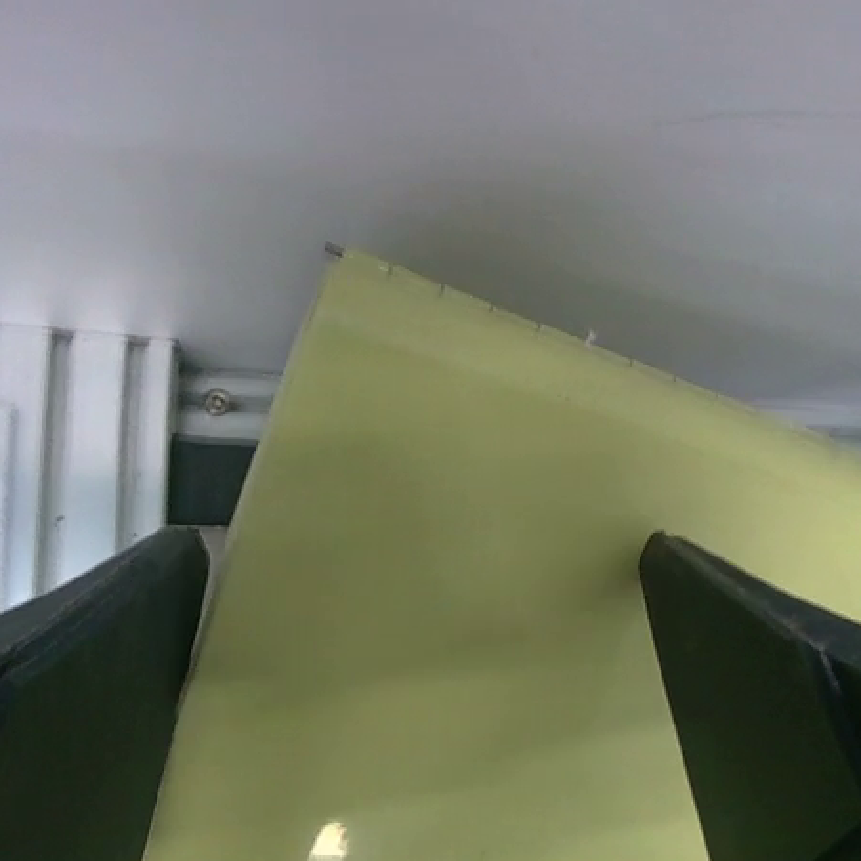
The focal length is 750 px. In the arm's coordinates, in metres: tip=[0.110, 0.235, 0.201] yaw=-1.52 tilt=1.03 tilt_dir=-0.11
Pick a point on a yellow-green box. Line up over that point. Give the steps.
Yellow-green box: pixel (459, 632)
Where the gripper would land: (424, 554)
Gap right in the picture ≈ 0.005 m
Gap up in the picture ≈ -0.015 m
Picture right, in the arm's axes = (cos(yaw), sin(yaw)) = (cos(-1.52), sin(-1.52)) = (0.051, -0.999)
Picture up, in the arm's axes = (-sin(yaw), cos(yaw)) = (0.999, 0.051)
Move = gap right × picture right + gap up × picture up = 0.005 × (0.051, -0.999) + (-0.015) × (0.999, 0.051) = (-0.015, -0.006) m
Target = tip + move = (0.110, 0.235) + (-0.015, -0.006) = (0.095, 0.229) m
Distance to move = √((-0.015)² + (-0.006)²) = 0.016 m
Lined up before the move (within 0.02 m)? 0.016 < 0.02, so yes
